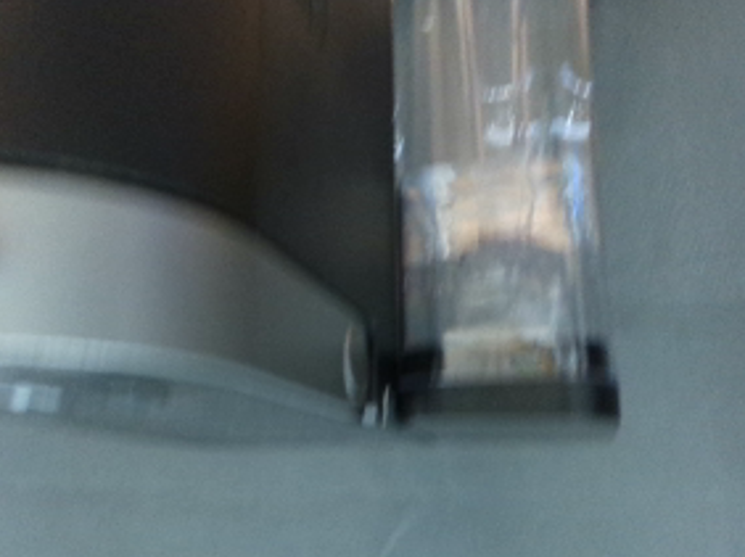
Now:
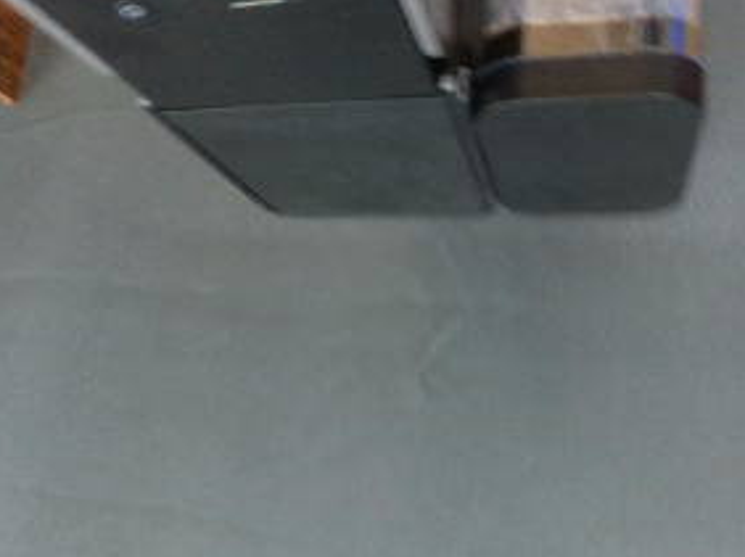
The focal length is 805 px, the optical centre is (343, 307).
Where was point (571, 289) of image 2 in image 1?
[518, 473]
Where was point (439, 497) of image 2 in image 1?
out of view
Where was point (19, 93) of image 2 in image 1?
out of view
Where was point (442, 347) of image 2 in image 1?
[398, 539]
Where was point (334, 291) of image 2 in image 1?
[286, 484]
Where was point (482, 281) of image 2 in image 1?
[431, 468]
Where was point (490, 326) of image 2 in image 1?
[443, 515]
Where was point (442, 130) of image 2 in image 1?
[370, 433]
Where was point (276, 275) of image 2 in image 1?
[227, 469]
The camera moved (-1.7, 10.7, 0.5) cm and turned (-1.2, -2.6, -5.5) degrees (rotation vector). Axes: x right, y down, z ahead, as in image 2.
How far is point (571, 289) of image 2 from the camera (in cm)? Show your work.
Match in image 1: (518, 473)
Lens distortion: small
With the camera's turn undone = (518, 473) rotated by (1.2, 2.6, 5.5) degrees = (540, 475)
Parallax in y = 475 - 289 = 186 px
Pixels from centre = 475 - 307 = 168 px
Depth = (focal length * move down - pixels from centre * move ahead) / parallax = (805 * 10.7 - 168 * 0.5) / 186 = (8613.5 - 84) / 186 = 8529.5 / 186 = 45.9 cm
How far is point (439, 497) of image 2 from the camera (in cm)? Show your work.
Match in image 1: out of view, so can't triangulate
Estimated depth ≈ 45.5 cm
